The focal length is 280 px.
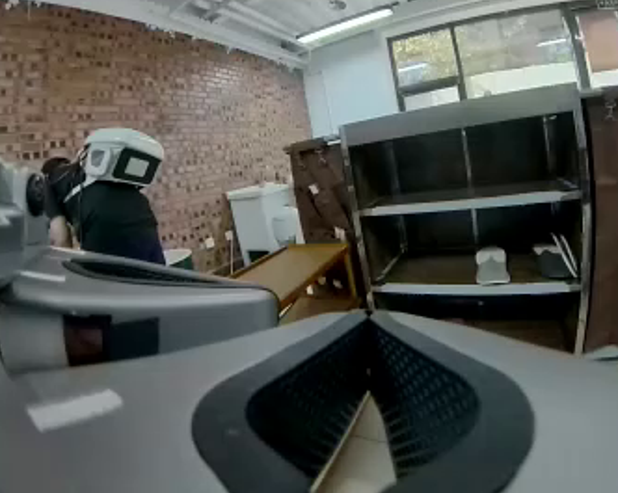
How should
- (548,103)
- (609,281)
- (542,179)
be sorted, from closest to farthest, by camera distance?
(548,103) → (609,281) → (542,179)

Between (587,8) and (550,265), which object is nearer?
(550,265)

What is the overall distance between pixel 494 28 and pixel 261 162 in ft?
11.64

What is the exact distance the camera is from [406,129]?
2.477 ft

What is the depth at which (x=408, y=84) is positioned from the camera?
10.728 ft

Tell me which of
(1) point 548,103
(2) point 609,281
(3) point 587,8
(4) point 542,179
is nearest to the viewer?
(1) point 548,103

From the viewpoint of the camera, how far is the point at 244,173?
307.5 centimetres

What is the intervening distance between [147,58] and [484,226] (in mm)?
2833

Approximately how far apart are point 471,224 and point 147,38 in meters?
2.89

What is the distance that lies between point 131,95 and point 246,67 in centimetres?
151.1

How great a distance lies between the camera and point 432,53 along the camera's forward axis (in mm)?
2934

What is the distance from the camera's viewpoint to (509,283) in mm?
779

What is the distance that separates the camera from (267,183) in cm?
336.1

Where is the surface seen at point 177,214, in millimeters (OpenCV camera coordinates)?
(-1162, -239, 2469)

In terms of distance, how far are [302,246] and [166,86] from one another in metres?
2.18

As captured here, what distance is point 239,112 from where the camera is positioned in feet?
9.60

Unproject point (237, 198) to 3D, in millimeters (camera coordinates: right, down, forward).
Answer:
(-730, -467, 2848)

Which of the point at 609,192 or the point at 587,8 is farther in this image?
the point at 587,8

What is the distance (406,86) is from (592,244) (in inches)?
140.04

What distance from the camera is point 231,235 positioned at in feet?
9.78

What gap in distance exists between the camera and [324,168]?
100.8 cm

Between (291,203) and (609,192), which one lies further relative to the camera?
(291,203)

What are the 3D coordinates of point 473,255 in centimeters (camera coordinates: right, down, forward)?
(66.8, 6.5, 104.5)
